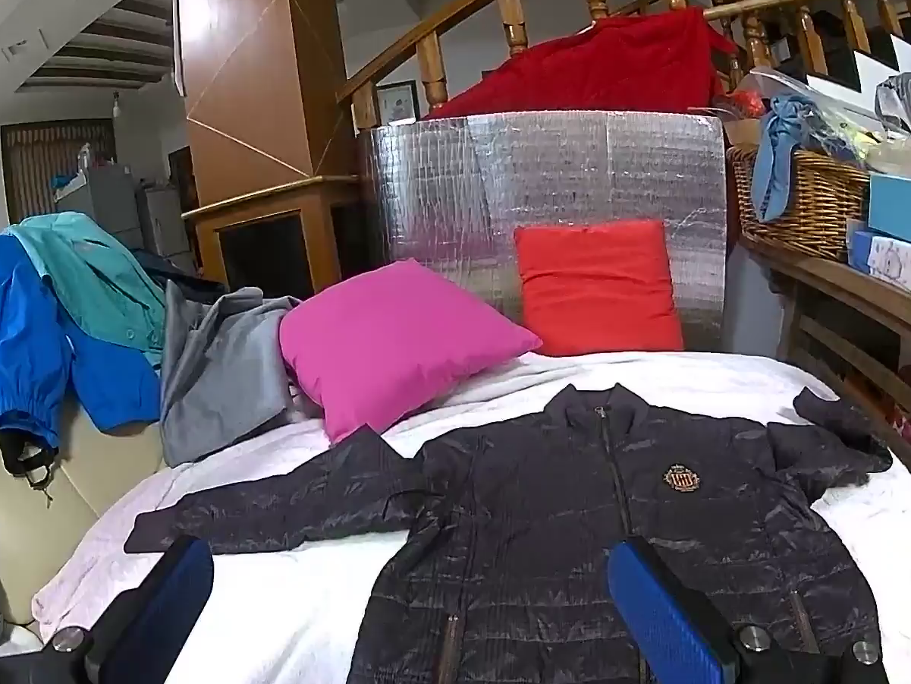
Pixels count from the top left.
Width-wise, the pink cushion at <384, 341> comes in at 37.1 centimetres.
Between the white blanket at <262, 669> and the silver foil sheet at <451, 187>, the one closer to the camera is the white blanket.
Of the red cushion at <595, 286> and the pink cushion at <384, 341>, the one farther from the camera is the red cushion.
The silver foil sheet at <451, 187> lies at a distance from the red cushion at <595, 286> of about 48.3 centimetres.
